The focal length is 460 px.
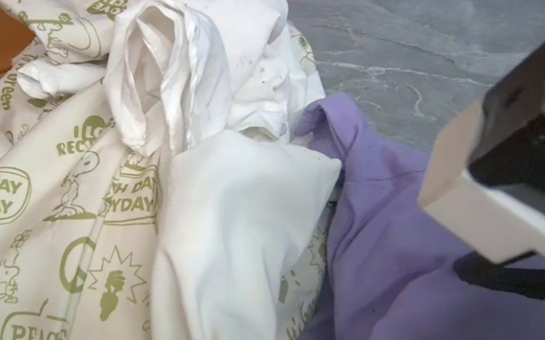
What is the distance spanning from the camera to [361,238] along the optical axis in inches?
11.77

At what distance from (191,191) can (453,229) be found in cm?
12.0

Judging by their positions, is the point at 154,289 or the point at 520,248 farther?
the point at 154,289

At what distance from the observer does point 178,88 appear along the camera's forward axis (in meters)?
0.232

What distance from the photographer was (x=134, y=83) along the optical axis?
248 millimetres

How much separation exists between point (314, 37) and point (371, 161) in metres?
0.252

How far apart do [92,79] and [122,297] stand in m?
0.153

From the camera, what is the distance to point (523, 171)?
115 mm

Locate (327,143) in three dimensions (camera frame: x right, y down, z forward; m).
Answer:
(0.033, -0.017, 0.326)

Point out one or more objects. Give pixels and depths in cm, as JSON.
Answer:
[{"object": "printed cream cloth", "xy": [37, 273], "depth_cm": 24.6}]

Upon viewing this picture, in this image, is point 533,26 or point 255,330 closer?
point 255,330

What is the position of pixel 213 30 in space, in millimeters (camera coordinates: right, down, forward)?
(-35, -74, 256)

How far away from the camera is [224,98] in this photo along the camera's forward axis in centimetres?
27.4

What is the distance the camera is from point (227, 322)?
0.207 m

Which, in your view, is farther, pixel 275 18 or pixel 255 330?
pixel 275 18

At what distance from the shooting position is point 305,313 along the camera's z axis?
0.297 meters

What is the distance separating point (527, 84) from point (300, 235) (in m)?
0.163

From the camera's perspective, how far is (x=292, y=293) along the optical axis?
284 millimetres
